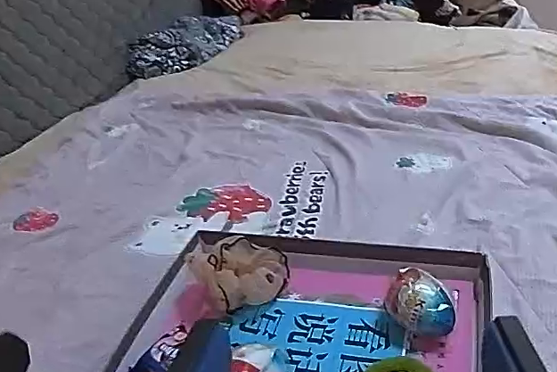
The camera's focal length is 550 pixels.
With an aperture of 20 cm, is the gripper wide enough for the blue toy egg? Yes or no? Yes
Tell me which way the blue toy egg should move sideways to be centred in the frame. Left
